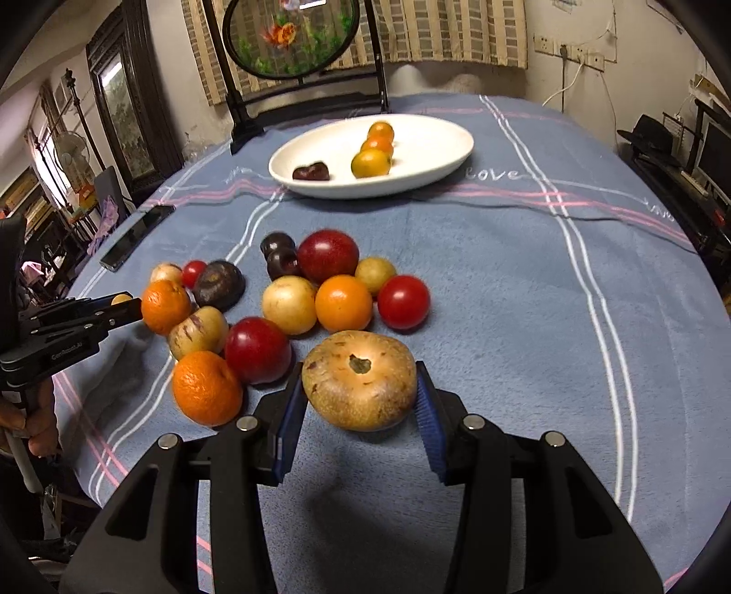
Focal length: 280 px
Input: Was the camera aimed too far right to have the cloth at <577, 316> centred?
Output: No
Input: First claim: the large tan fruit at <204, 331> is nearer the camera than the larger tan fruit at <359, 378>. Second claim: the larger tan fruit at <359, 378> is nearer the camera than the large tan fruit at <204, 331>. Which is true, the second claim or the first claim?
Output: The second claim
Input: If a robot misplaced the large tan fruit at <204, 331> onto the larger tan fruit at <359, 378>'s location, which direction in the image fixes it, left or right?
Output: Left
